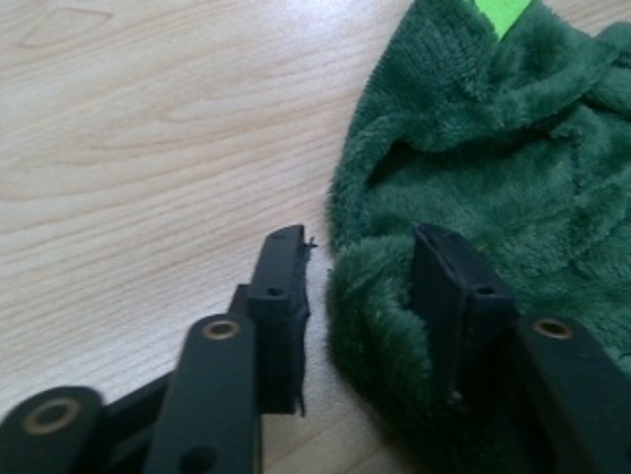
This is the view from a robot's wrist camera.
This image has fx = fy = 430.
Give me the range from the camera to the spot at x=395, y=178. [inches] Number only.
4
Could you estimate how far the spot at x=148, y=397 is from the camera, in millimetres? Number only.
68
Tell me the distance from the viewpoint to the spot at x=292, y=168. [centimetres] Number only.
13
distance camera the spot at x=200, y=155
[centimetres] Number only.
13
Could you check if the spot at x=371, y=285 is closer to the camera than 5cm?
nope
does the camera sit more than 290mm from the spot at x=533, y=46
nope
